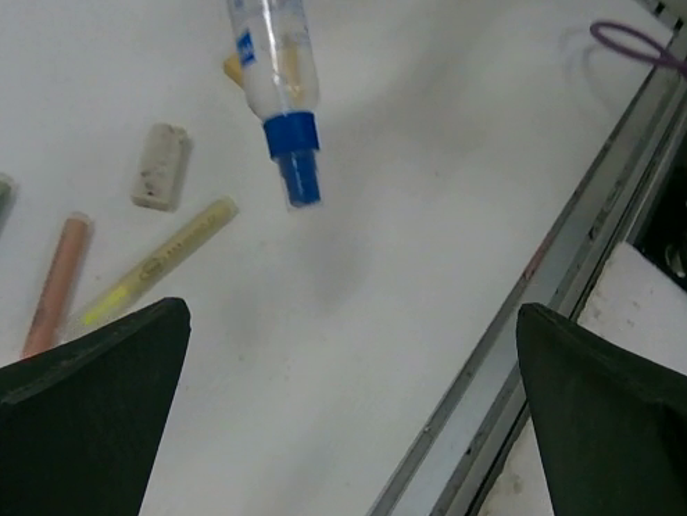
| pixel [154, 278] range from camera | 302 mm |
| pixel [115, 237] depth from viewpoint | 308 mm |
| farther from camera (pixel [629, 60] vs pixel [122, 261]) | pixel [629, 60] |
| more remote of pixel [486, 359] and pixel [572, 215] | pixel [572, 215] |
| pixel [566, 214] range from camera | 417 mm |
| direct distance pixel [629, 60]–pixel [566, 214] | 221 mm |
